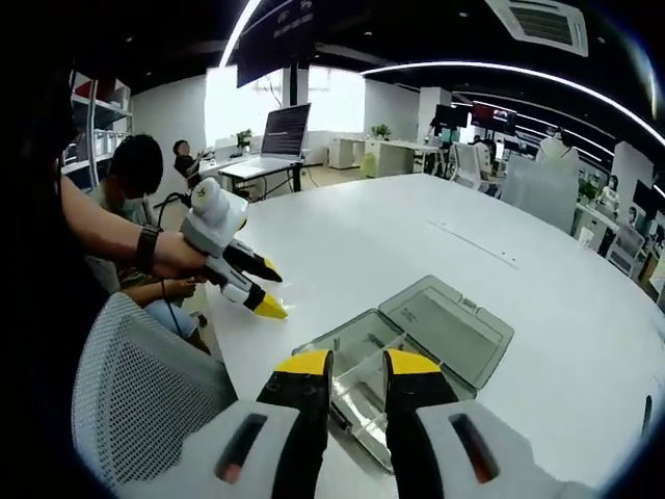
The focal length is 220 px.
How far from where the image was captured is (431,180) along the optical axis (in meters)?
1.08

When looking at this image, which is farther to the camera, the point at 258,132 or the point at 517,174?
the point at 258,132

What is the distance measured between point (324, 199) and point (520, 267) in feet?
2.09

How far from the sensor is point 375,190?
84.0 cm

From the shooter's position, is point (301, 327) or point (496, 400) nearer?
point (496, 400)

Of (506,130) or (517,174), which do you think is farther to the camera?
(506,130)

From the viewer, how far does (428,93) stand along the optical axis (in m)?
4.74

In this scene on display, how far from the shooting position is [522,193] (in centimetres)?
83.6

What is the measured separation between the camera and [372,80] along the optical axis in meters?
4.41

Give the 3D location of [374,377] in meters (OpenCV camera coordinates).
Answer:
(0.029, 0.143, 0.224)

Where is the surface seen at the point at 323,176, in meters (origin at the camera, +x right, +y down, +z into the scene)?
(-0.507, -1.520, 4.101)

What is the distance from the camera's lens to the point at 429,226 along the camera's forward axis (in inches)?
22.78

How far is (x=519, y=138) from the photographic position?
13.334 feet

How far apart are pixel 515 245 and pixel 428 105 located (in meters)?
6.35

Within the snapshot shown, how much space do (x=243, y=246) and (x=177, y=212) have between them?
3.77m

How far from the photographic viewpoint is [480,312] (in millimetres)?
260

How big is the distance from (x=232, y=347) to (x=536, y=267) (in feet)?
2.18
